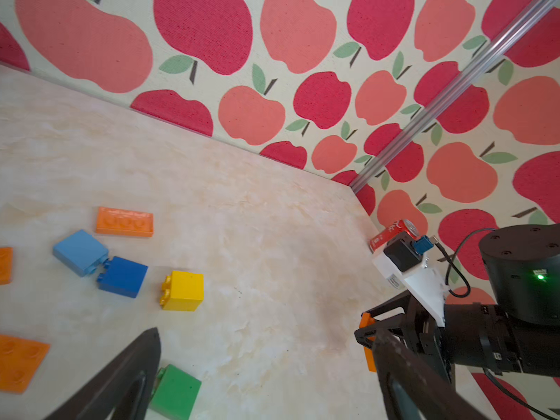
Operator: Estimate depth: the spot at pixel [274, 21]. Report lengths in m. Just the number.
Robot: 0.469
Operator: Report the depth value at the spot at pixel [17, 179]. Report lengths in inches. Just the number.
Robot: 10.1
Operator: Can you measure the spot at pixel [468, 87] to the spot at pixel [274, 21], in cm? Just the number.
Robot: 64.9
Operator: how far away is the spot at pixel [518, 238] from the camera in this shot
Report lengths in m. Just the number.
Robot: 0.220
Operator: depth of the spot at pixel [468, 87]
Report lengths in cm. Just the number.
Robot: 74.8
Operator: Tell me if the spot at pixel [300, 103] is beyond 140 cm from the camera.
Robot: no
